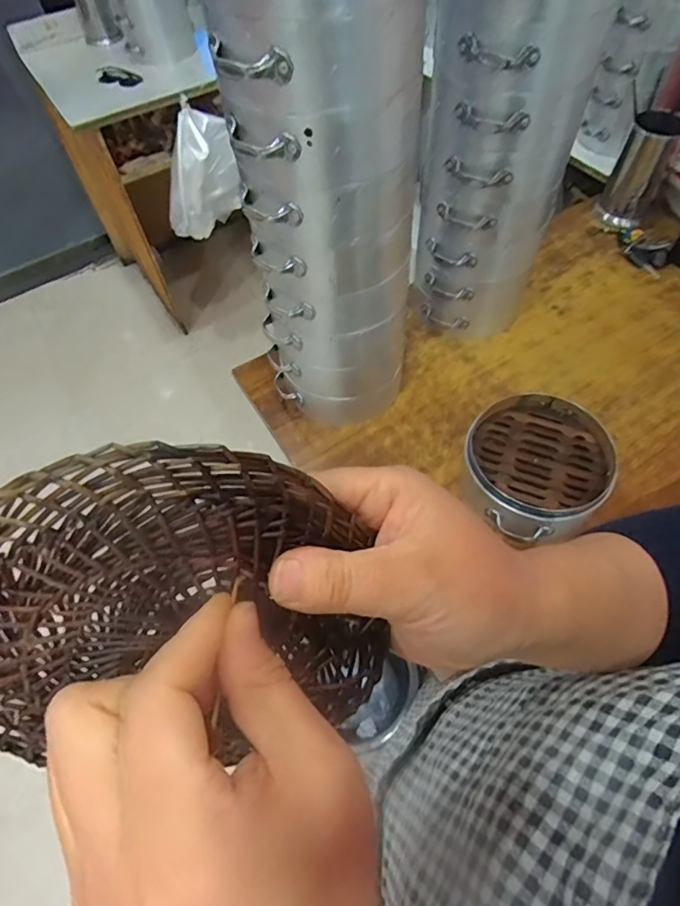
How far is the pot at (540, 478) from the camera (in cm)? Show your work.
Opposite edges: (464, 469), (616, 469)
True span ≈ 21.2 cm
Span in pixels = 616 − 464 = 152 px
Focal length ≈ 510 px
Distance from the camera = focal length × true span ÷ span in pixels = 510 × 21.2 ÷ 152 = 71.1 cm
